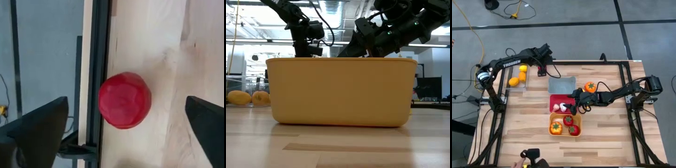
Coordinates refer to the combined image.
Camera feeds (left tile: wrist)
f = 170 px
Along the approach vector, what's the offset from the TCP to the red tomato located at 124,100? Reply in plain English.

In the pointing direction, the distance still to close between the jaws and the red tomato located at 124,100 is 0.068 m.

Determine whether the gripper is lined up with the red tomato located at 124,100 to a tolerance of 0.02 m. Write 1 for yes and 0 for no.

0

